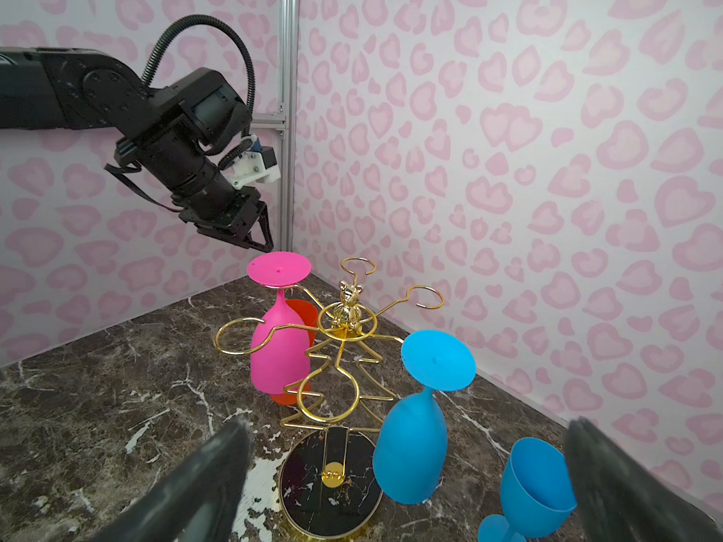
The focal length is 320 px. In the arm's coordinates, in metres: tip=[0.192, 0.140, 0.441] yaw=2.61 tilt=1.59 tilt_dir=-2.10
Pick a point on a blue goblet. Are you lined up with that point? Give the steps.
Blue goblet: at (409, 456)
Going straight down, the gripper lands: below the picture
Gap right in the picture ~ 0.049 m
Gap up in the picture ~ 0.158 m
Picture right, in the arm's axes = (cos(yaw), sin(yaw)) = (cos(2.61), sin(2.61)) = (-0.862, 0.507)
Picture up, in the arm's axes = (-sin(yaw), cos(yaw)) = (-0.507, -0.862)
Move = gap right * picture right + gap up * picture up = 0.049 * (-0.862, 0.507) + 0.158 * (-0.507, -0.862) = (-0.122, -0.111) m
Target = tip + move = (0.192, 0.140) + (-0.122, -0.111) = (0.070, 0.029) m
Distance to move = sqrt((-0.122)**2 + (-0.111)**2) = 0.165 m
Lined up (within 0.02 m)? 0.165 >= 0.02, so no
